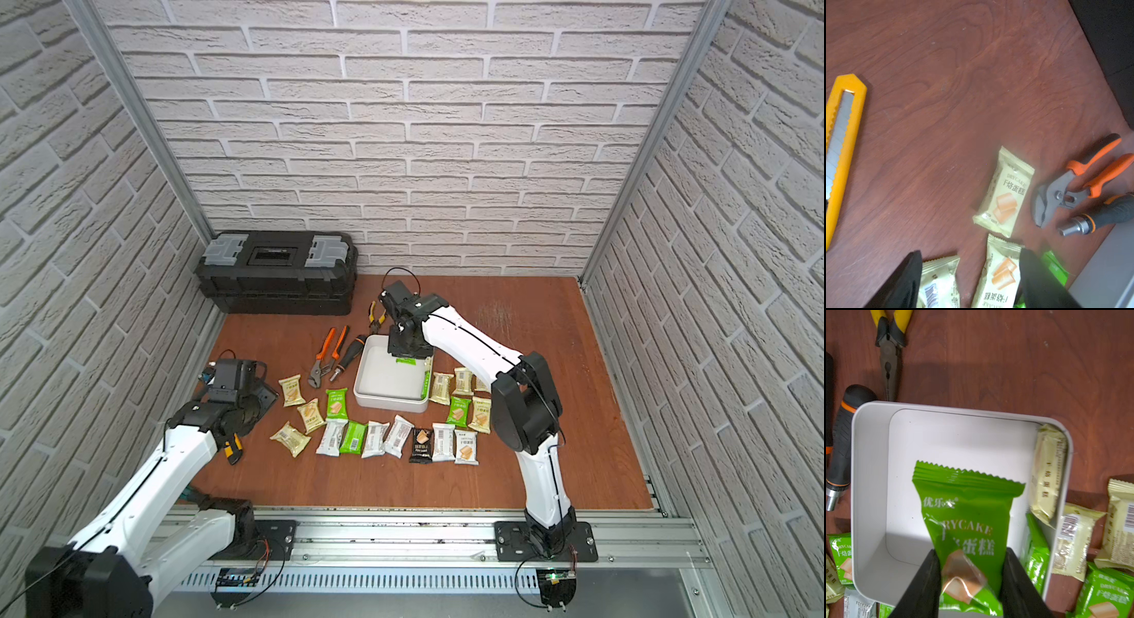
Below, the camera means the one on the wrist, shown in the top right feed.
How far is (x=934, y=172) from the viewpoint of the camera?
0.176 m

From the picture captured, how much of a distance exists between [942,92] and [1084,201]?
0.245m

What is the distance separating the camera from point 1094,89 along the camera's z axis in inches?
11.10

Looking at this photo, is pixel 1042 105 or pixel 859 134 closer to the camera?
pixel 859 134

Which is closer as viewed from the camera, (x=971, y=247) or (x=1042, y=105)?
(x=971, y=247)

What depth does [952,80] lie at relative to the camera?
18.9cm

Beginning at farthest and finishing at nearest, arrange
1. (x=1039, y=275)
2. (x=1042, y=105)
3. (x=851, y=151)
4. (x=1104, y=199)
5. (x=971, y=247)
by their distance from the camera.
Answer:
(x=1104, y=199)
(x=1042, y=105)
(x=971, y=247)
(x=851, y=151)
(x=1039, y=275)

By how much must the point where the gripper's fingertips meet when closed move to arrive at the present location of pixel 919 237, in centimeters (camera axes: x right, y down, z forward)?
(-5.6, 2.6, 7.3)

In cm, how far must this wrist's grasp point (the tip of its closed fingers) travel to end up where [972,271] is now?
11.6

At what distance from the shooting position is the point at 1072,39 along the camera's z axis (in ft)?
0.874

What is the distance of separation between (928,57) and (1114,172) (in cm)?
28.6

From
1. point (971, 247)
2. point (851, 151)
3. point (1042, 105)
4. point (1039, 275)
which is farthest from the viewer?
point (1042, 105)

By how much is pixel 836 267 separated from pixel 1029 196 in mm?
206

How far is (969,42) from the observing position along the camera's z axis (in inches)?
7.87

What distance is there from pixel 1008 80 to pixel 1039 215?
16.1 centimetres

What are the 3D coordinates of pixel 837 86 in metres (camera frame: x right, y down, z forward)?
(-0.118, -0.052, 0.138)

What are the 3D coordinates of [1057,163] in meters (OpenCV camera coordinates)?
(0.107, 0.012, 0.243)

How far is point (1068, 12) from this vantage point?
0.266 meters

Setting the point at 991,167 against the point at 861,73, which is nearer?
the point at 861,73

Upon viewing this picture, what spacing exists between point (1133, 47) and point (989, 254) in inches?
12.22

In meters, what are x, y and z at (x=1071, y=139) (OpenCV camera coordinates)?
(0.132, -0.019, 0.256)

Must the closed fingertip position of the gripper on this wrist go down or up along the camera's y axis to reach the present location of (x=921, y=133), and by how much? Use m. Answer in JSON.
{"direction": "up", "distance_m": 0.072}

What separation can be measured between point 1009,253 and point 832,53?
252 mm

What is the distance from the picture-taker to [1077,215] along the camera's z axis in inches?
9.95

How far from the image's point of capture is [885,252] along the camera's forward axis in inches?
6.06

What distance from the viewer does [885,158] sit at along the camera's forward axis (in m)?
0.158

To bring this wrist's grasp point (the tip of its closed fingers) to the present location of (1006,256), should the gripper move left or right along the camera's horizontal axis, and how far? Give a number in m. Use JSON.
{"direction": "right", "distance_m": 0.033}
